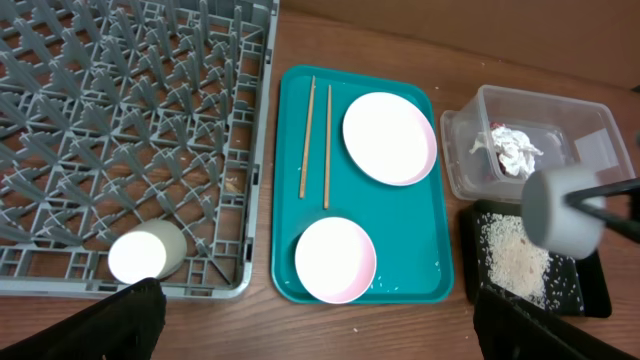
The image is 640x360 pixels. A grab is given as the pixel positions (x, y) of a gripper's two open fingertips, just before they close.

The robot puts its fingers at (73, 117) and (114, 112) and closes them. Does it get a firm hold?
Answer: Yes

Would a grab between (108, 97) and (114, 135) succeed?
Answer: No

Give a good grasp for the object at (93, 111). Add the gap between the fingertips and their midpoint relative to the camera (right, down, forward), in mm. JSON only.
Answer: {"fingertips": [[98, 102], [98, 134]], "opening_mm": 50, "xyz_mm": [-310, -88, 450]}

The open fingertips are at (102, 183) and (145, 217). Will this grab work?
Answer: Yes

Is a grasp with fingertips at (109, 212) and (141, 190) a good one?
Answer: Yes

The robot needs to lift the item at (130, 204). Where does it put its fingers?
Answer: [[114, 210], [137, 191]]

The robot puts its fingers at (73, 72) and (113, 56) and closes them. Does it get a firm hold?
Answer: No

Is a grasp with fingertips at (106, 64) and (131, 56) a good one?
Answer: Yes

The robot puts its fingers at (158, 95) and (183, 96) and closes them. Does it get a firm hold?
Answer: No

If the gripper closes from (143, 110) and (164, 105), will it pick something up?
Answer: No

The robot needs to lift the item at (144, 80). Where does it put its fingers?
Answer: [[136, 98], [162, 94]]

